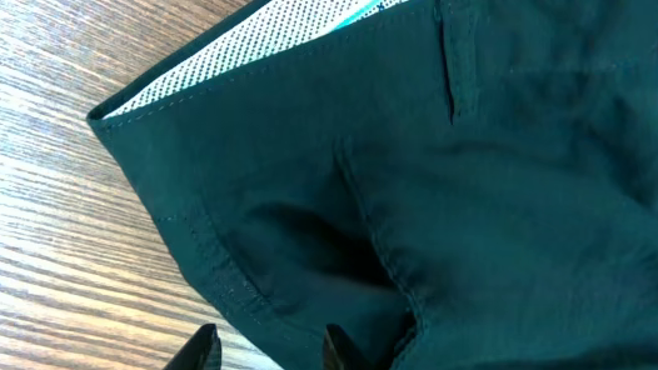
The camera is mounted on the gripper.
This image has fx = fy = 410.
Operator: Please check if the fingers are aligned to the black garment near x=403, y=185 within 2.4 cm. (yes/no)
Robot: no
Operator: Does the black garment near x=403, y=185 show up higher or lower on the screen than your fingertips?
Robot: Higher.
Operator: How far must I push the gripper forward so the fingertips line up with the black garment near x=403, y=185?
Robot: Approximately 8.8 cm.
